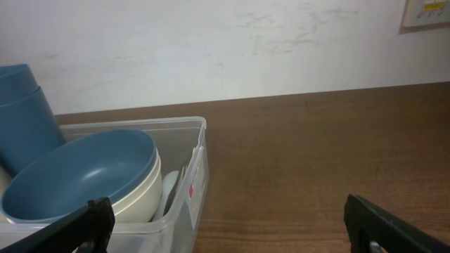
Of the two candidates, the container at (x=164, y=235) and the blue cup at (x=31, y=137), the one nearest the TCP is the container.
